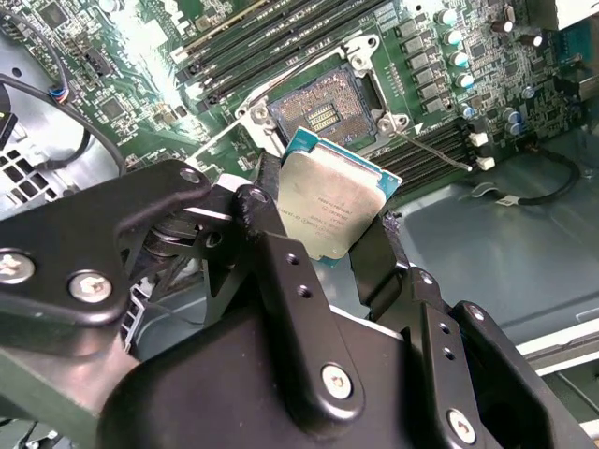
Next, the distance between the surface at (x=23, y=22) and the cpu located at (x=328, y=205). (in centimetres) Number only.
21.8
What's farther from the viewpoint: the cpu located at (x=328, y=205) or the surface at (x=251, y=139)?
surface at (x=251, y=139)
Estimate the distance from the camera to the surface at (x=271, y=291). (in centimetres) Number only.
7.8
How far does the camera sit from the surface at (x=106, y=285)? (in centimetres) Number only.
6.3
